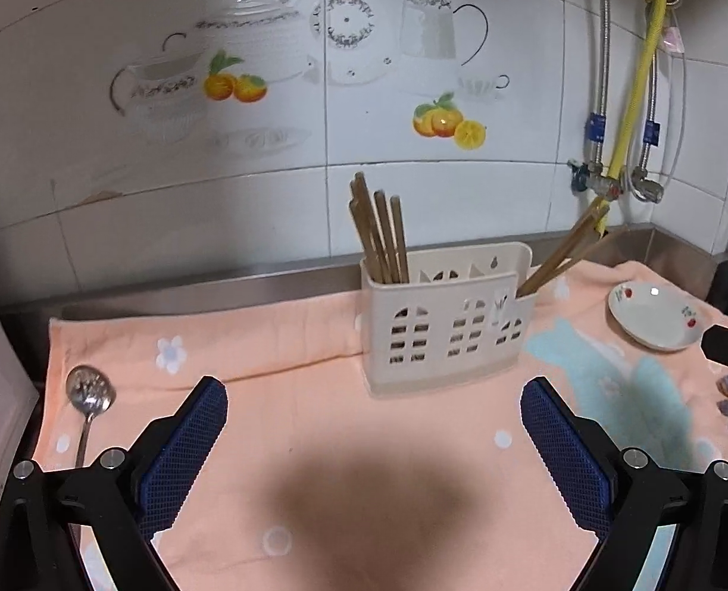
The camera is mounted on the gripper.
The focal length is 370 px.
### How far would I have to move to get from the spot at (125, 377) to the spot at (640, 435) in a straight line in inches? Answer in JSON.
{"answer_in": 23.5}

### Am I right that the spot at (554, 546) is closer to the camera than the spot at (405, 2), or not? Answer in JSON.
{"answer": true}

### how far apart the spot at (244, 512) and the spot at (634, 50)
Measure in inches. Answer in JSON.
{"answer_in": 31.8}

### Now find how far the spot at (554, 546) is from the spot at (405, 2). Measure in inches. Answer in JSON.
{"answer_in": 21.3}

